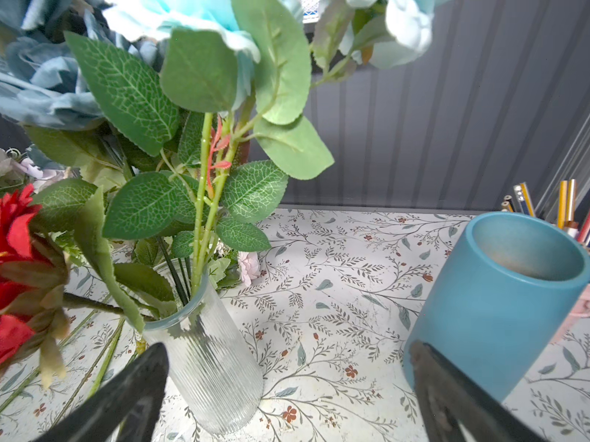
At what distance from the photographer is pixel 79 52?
3.76 inches

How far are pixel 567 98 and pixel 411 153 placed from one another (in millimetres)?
239

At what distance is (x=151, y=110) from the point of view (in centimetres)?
11.9

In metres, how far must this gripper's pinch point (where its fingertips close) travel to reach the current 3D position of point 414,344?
0.047

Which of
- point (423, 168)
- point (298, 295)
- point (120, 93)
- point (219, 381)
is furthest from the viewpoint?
point (423, 168)

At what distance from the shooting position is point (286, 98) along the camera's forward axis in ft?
0.320

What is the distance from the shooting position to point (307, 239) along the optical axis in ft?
1.735

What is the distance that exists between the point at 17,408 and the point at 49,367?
14.65 inches

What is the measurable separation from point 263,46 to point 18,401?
53.1 cm

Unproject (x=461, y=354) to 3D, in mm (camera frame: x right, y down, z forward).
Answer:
(143, 107, 216)

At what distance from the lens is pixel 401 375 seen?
0.318 meters

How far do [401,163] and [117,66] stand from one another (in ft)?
1.674

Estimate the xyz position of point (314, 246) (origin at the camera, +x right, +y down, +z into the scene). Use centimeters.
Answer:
(4.0, 4.8, 51.2)

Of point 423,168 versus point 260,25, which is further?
point 423,168

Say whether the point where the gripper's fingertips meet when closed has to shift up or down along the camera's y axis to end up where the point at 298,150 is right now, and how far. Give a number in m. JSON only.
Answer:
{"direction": "up", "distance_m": 0.078}

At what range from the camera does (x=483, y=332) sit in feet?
0.631

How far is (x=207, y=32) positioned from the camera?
7.9 centimetres

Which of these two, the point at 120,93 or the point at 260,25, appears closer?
the point at 260,25

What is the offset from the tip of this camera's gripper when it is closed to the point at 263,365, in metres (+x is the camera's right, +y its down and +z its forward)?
(-0.045, 0.138, 0.250)

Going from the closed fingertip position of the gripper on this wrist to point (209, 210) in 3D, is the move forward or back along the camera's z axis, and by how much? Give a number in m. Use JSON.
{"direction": "forward", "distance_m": 0.076}

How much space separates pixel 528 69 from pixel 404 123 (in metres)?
0.188

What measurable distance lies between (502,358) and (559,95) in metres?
0.449

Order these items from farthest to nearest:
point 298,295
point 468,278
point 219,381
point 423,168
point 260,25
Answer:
point 423,168, point 298,295, point 219,381, point 468,278, point 260,25

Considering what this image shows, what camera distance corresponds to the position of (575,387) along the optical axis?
0.290m

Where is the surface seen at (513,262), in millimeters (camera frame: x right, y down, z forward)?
(189, 33, 215)

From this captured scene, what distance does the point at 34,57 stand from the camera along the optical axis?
11.7 cm
